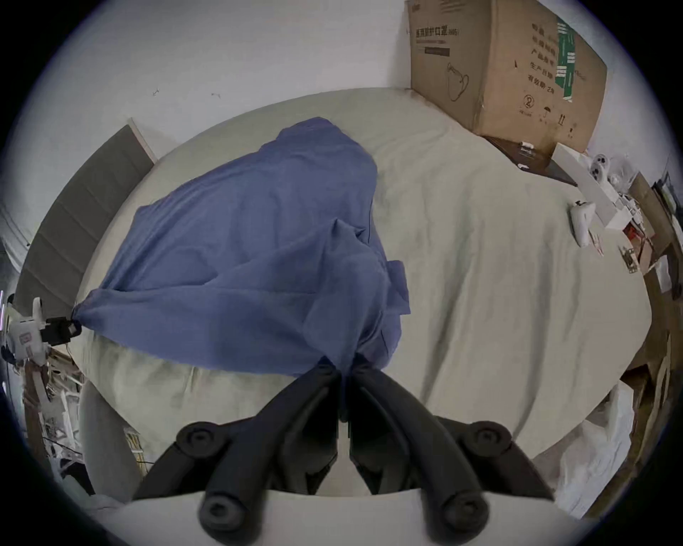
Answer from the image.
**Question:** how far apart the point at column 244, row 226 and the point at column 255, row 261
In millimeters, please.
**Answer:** ~71 millimeters

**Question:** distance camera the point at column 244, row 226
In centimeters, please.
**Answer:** The depth is 24.5 centimeters.

